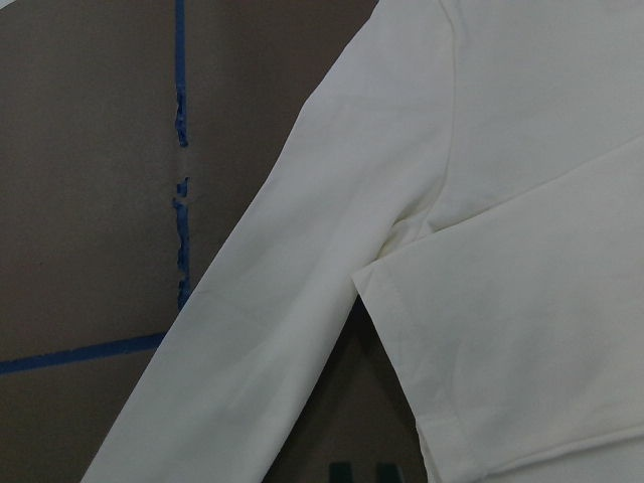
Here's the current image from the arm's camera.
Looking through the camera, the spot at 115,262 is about 35.3 cm away.
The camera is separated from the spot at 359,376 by 26.1 cm.
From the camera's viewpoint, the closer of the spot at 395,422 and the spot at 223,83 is the spot at 395,422.
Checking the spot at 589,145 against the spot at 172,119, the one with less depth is the spot at 589,145.
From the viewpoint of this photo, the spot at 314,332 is 26.7 cm away.
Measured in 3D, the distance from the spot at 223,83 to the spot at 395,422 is 27.1 cm.
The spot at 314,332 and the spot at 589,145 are 18.0 cm apart.
